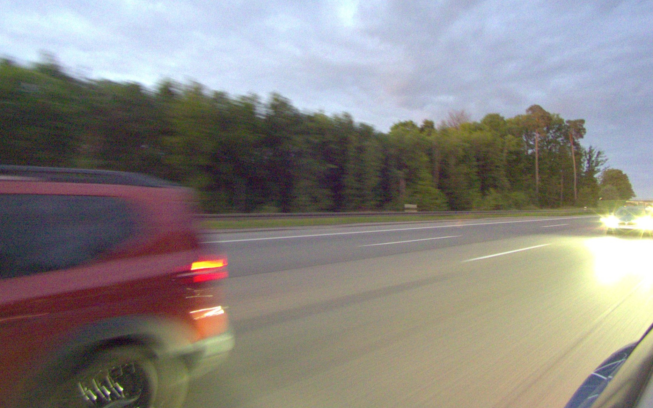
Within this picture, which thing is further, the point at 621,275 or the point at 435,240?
the point at 435,240

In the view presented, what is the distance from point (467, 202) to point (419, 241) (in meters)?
52.3

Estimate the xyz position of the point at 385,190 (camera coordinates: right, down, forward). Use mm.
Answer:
(11372, -2579, 66737)

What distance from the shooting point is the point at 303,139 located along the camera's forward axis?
50.1 metres

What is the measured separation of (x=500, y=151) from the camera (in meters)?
74.5

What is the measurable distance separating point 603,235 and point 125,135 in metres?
39.0

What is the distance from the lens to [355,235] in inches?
606

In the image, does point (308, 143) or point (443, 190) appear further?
point (443, 190)

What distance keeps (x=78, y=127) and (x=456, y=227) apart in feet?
106

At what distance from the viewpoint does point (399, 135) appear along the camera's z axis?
202 ft

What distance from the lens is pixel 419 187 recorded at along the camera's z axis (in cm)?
5827

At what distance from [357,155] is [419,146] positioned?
11.3 m

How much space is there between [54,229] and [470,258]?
364 inches

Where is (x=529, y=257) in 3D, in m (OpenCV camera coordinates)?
(5.60, 1.41, 9.58)

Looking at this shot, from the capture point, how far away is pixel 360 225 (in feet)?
70.9

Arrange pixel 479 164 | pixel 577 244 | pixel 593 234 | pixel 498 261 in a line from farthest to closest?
pixel 479 164
pixel 593 234
pixel 577 244
pixel 498 261

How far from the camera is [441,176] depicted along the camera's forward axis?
66.3 m

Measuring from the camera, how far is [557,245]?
40.8 ft

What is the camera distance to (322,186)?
167ft

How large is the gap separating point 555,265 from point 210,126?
31.6 metres

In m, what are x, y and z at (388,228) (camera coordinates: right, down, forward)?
(3.50, 1.32, 19.41)

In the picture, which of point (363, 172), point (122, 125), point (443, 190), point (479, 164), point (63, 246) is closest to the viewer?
point (63, 246)

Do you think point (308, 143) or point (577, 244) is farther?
point (308, 143)
